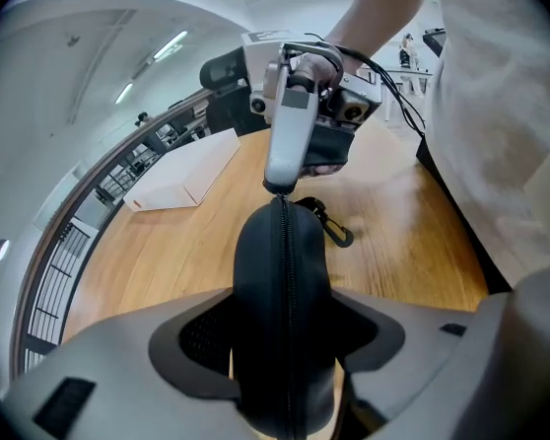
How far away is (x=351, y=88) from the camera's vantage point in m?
0.103

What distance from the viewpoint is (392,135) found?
241mm

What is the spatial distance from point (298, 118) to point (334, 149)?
0.072 meters

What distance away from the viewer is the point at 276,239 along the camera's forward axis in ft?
0.305

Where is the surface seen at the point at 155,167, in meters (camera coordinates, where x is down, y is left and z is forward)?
(-0.166, 0.383, 0.388)

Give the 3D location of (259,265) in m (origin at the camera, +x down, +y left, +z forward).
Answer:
(0.028, 0.009, 0.089)

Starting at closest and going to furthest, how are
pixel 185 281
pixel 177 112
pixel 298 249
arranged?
pixel 298 249 < pixel 185 281 < pixel 177 112

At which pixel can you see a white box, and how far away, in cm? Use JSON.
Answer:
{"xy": [180, 176], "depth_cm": 25.2}

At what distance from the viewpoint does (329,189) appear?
0.202 m

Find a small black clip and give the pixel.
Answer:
[325,218]

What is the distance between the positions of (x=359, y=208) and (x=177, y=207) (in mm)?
338

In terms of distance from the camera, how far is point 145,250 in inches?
9.68

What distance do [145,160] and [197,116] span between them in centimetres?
208.9

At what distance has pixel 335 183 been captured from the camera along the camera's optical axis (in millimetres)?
206

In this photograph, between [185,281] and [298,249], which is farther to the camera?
[185,281]

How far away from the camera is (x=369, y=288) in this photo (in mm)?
115

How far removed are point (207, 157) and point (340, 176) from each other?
0.860 ft

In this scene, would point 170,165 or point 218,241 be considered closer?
point 218,241

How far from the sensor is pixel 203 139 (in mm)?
381

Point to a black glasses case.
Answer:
(285, 309)
